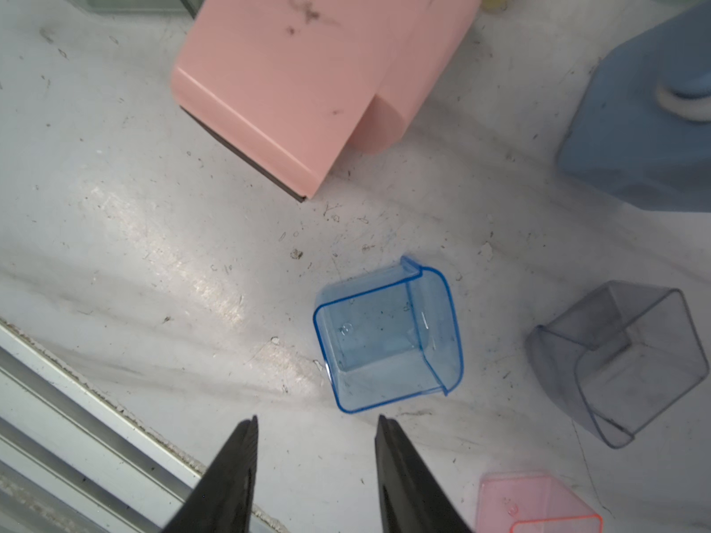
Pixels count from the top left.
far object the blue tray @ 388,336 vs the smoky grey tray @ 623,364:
The smoky grey tray
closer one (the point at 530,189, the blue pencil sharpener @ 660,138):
The blue pencil sharpener @ 660,138
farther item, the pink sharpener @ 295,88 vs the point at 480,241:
The point at 480,241
